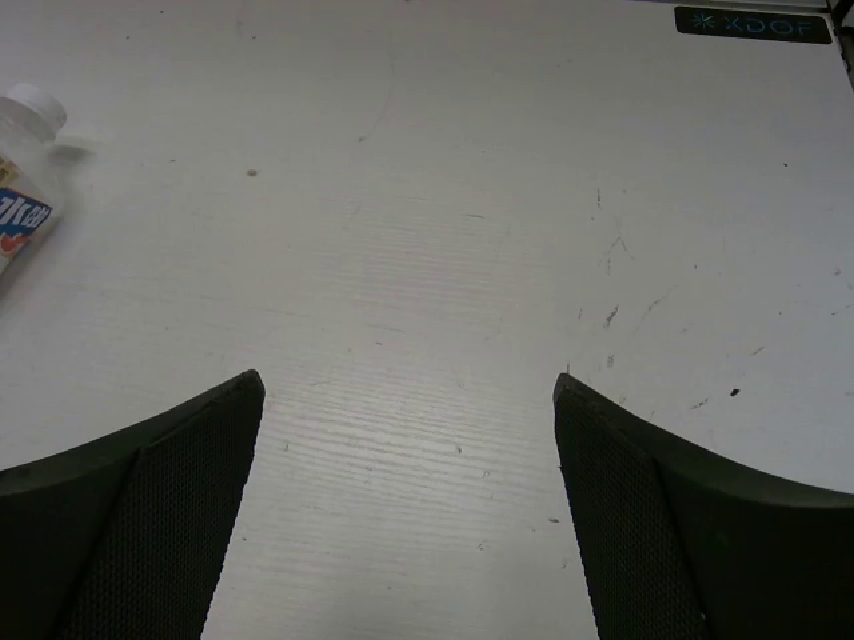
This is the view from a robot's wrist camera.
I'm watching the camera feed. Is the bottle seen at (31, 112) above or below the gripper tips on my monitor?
above

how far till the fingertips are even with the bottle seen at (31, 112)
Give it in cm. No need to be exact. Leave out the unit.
21

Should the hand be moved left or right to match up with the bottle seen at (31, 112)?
left

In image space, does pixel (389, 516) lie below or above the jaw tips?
below

